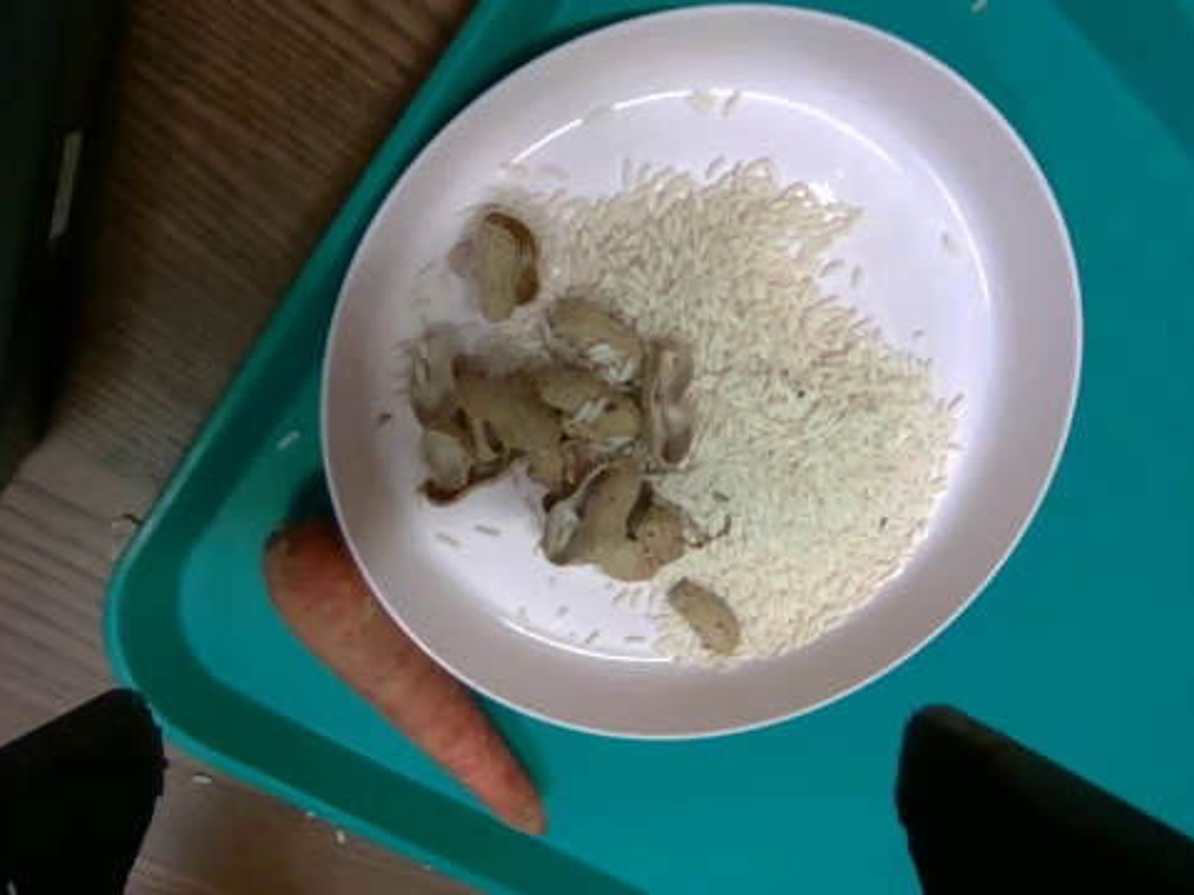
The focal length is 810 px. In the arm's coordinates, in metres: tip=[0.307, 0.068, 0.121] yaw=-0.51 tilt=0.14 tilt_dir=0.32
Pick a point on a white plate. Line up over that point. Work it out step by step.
White plate: pixel (864, 115)
Going straight down, the gripper lands at: (490, 436)
Error right in the image: about 0.087 m
Error up in the image: about 0.073 m
Image right, in the arm's axes = (cos(yaw), sin(yaw)) = (cos(-0.51), sin(-0.51)) = (0.873, -0.488)
Image up, in the arm's axes = (-sin(yaw), cos(yaw)) = (0.488, 0.873)
Move = error right * image right + error up * image up = 0.087 * (0.873, -0.488) + 0.073 * (0.488, 0.873) = (0.112, 0.021) m
Goal = tip + move = (0.307, 0.068) + (0.112, 0.021) = (0.419, 0.089) m
Length of the move = sqrt(0.112^2 + 0.021^2) = 0.114 m
Lined up to begin with (within 0.02 m)? 0.114 >= 0.02, so no
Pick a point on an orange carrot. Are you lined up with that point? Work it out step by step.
Orange carrot: pixel (334, 612)
Going straight down, the gripper lands at: (490, 436)
Error right in the image: about -0.039 m
Error up in the image: about -0.043 m
Image right, in the arm's axes = (cos(yaw), sin(yaw)) = (cos(-0.51), sin(-0.51)) = (0.873, -0.488)
Image up, in the arm's axes = (-sin(yaw), cos(yaw)) = (0.488, 0.873)
Move = error right * image right + error up * image up = -0.039 * (0.873, -0.488) + (-0.043) * (0.488, 0.873) = (-0.055, -0.019) m
Goal = tip + move = (0.307, 0.068) + (-0.055, -0.019) = (0.252, 0.049) m
Length of the move = sqrt((-0.055)^2 + (-0.019)^2) = 0.058 m
Lined up (within 0.02 m)? 0.058 >= 0.02, so no
